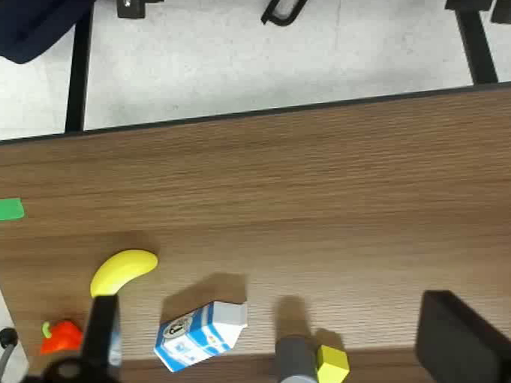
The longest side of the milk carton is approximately 0.107 metres.
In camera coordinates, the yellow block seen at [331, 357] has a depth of 0.601 metres.
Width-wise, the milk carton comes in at 0.054 metres.
